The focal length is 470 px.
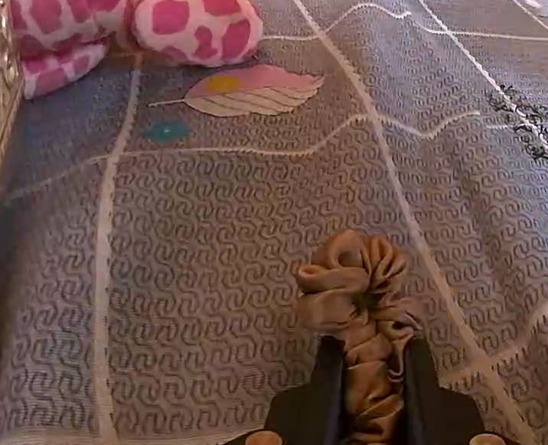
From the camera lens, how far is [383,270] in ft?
0.375

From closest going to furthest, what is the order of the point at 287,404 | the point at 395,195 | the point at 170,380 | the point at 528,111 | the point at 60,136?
the point at 287,404
the point at 170,380
the point at 395,195
the point at 60,136
the point at 528,111

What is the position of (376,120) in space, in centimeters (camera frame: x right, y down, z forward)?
(4.5, -4.5, 20.2)

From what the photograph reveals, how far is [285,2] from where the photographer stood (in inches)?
11.74

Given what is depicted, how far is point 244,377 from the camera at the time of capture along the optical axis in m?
0.119

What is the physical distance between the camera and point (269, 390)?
11.6cm

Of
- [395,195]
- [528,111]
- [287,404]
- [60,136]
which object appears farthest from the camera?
[528,111]

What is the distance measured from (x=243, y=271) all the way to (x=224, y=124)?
79mm

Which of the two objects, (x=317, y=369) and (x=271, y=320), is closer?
(x=317, y=369)

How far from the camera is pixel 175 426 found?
108mm

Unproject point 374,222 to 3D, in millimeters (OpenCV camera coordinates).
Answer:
(34, 0, 158)

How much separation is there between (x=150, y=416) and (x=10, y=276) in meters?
0.069

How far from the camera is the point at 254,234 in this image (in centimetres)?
15.4

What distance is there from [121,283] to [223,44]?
0.447ft

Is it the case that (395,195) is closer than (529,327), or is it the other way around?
(529,327)

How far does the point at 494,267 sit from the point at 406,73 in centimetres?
13.0

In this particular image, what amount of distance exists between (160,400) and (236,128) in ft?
0.392

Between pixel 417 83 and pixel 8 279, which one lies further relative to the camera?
pixel 417 83

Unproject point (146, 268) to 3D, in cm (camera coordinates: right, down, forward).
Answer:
(-4.0, 1.4, 14.3)

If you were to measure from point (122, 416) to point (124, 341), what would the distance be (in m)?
0.022

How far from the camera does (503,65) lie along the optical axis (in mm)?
256

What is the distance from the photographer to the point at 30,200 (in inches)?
6.41

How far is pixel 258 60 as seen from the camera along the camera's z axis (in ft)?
0.787
